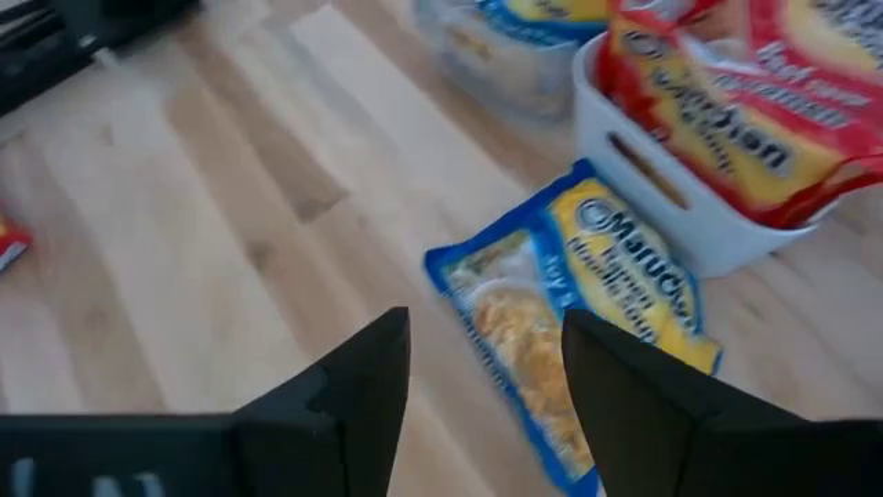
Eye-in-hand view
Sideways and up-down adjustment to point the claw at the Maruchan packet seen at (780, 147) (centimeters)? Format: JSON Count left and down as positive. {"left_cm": -12.1, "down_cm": -3.3}
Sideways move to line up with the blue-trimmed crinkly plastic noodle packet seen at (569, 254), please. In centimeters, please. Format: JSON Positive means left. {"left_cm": -5.7}
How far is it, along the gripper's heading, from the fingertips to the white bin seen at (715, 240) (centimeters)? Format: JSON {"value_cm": 11.2}
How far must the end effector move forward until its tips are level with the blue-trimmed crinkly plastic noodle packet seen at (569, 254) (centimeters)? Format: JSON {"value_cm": 13.5}
